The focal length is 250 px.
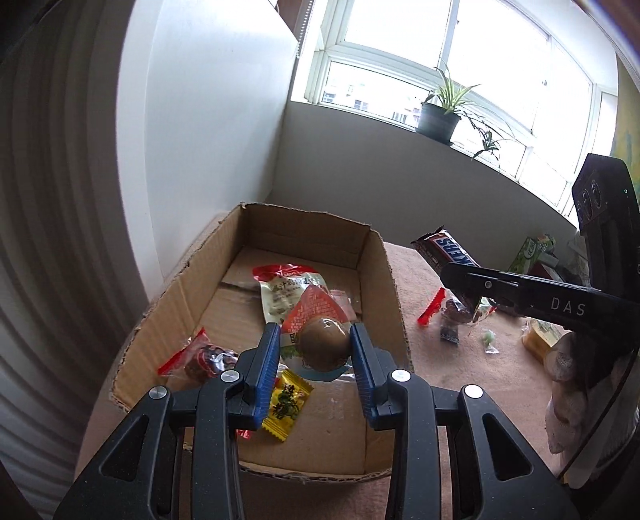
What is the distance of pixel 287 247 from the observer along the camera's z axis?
1.012 feet

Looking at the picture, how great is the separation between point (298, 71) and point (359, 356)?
81.0cm

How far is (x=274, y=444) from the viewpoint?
133 millimetres

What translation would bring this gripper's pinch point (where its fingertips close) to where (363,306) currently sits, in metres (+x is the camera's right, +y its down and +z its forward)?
(0.051, 0.008, 0.125)

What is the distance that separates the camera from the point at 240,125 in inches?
14.44

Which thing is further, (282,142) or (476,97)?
(476,97)

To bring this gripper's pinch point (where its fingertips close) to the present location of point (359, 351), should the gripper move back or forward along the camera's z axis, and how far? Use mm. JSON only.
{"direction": "back", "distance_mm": 35}

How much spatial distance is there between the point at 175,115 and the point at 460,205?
90.1cm

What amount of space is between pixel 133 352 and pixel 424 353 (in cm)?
25.7

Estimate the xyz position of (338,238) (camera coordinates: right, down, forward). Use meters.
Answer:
(0.028, -0.033, 0.299)

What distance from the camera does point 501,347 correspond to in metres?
0.25

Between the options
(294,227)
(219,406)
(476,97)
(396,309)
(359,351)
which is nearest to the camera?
(219,406)

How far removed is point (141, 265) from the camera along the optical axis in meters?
0.19

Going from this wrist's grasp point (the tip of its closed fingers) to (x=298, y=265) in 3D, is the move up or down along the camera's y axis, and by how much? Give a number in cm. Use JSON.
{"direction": "up", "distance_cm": 3.5}

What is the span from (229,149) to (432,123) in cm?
66.1

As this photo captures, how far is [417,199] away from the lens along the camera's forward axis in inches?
30.82

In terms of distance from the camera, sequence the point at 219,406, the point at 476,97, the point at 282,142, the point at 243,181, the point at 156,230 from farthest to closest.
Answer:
the point at 476,97 → the point at 282,142 → the point at 243,181 → the point at 156,230 → the point at 219,406

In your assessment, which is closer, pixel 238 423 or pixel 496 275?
pixel 238 423

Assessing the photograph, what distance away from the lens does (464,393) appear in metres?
0.06

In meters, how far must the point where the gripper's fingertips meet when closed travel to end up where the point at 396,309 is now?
0.09

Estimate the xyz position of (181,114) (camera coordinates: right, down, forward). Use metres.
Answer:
(-0.139, -0.157, 0.192)

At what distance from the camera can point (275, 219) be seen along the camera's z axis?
29.2 cm

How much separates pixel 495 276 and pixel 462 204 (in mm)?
810

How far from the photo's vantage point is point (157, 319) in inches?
5.37

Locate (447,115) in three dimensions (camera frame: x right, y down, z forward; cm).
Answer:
(42.4, -48.7, 60.2)

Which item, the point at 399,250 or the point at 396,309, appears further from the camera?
the point at 399,250

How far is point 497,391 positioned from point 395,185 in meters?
0.70
